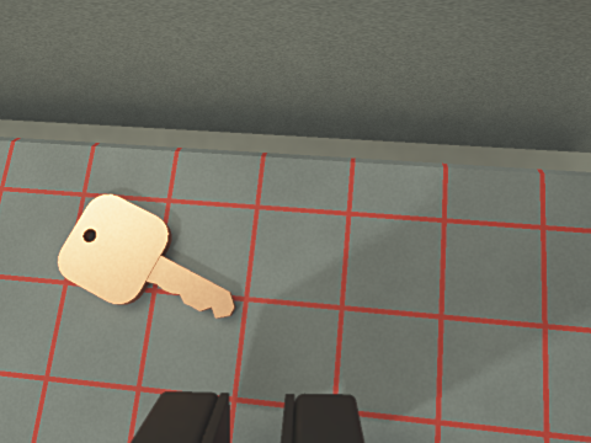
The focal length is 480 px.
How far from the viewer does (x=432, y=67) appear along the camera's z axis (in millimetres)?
554

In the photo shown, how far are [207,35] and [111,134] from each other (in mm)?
363

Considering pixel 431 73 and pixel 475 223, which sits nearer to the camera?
pixel 475 223

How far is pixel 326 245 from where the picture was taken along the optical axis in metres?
0.128

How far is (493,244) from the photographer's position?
0.124m

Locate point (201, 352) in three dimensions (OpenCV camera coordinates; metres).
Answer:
(-0.024, 0.034, 0.125)

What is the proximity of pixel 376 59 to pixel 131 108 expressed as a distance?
40.1cm

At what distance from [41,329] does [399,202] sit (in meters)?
0.102

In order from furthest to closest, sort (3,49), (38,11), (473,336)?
(3,49)
(38,11)
(473,336)

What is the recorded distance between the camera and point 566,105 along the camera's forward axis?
0.607 metres

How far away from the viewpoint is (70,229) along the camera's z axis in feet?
0.447

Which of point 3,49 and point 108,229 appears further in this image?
point 3,49

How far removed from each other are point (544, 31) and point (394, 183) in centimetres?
44.4

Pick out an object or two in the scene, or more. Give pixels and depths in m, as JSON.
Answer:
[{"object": "key", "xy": [132, 259], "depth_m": 0.129}]

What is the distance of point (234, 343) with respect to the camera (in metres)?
0.125

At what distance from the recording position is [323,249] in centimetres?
12.8

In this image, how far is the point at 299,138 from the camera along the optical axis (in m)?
0.792

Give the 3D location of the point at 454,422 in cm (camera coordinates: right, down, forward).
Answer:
(3.8, 4.8, 11.6)
